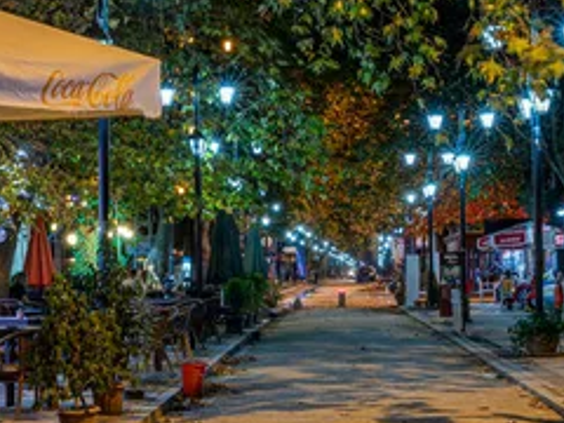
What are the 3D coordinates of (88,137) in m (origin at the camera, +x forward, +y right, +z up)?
(24.64, -3.40, 1.29)

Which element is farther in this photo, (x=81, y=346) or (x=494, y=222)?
(x=494, y=222)

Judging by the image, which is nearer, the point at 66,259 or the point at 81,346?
the point at 81,346

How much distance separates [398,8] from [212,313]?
60.7 feet

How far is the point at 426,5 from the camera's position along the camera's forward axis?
13.9 meters

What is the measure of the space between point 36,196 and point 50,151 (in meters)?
2.81

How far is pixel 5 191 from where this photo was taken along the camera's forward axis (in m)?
26.3

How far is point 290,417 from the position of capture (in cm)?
1673

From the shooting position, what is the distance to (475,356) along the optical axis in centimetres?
2798

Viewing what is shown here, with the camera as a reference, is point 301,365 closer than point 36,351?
No

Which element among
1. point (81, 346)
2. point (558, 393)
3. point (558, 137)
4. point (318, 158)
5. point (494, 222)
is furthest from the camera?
point (494, 222)

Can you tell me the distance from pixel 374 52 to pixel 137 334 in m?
4.28

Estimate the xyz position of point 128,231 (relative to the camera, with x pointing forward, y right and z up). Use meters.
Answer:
(49.43, -5.44, -0.71)

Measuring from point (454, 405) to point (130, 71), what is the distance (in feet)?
34.0

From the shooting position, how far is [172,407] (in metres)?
18.1

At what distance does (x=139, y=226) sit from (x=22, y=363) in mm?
40773

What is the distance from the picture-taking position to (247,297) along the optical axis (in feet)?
124

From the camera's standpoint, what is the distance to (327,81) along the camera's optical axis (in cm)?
4190

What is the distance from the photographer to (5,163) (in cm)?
2532

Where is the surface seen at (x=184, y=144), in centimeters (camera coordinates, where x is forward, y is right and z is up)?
(3064, -213, 146)

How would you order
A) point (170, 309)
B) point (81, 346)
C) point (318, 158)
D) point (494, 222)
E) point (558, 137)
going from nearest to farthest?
point (81, 346)
point (170, 309)
point (318, 158)
point (558, 137)
point (494, 222)

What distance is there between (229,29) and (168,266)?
28866 mm

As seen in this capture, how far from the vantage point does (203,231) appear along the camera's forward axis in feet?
138
